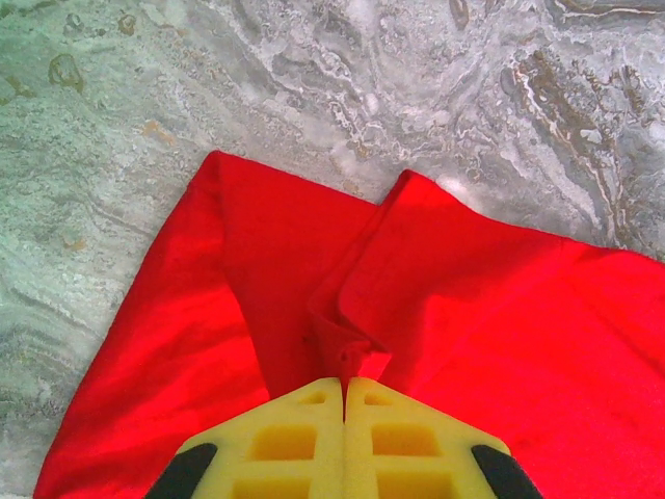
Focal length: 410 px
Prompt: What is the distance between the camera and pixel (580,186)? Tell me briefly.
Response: 249 mm from the camera.

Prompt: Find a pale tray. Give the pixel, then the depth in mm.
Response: I can't see the pale tray here.

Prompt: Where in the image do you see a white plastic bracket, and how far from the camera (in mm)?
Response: No white plastic bracket in view, so I can't say.

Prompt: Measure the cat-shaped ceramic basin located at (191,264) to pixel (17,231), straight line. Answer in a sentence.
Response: The camera can't see the cat-shaped ceramic basin from here.

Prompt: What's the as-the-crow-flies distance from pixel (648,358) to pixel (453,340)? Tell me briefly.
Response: About 148 mm.

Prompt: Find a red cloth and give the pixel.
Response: (499,312)

